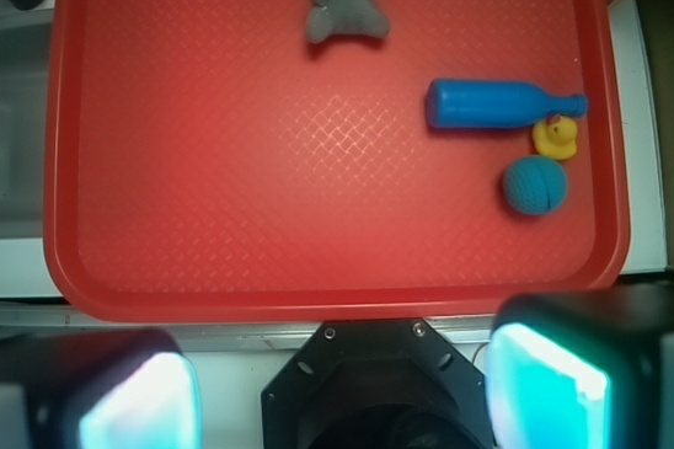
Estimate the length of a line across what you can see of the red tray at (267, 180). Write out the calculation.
Real span ≈ 41.4 cm
Opposite edges: (48, 116), (618, 116)
Span in the image = 618 - 48 = 570 px
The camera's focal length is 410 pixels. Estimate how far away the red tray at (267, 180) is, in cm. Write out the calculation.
Distance = focal length · real span / span in the image = 410 · 41.4 / 570 = 29.8 cm
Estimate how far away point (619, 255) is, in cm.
28.3
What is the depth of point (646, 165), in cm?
31.1
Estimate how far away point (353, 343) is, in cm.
26.5
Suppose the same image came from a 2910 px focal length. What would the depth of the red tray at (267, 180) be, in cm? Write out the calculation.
Distance = focal length · real span / span in the image = 2910 · 41.4 / 570 = 211.4 cm
